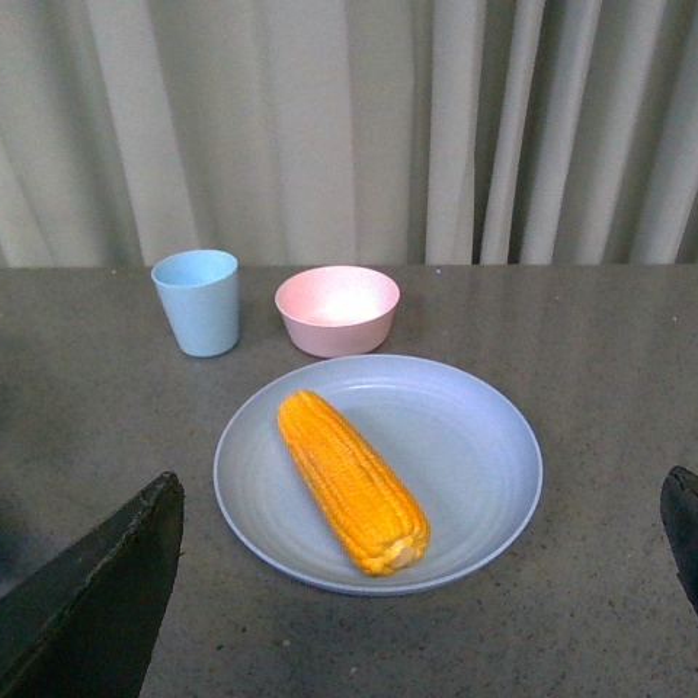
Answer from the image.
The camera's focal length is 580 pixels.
the corn ahead of fingertips along the tool axis: 20 centimetres.
gripper approach offset of the cup: 39 centimetres.
lateral correction for the corn: Left.
the cup side relative to gripper (left/right): Left.
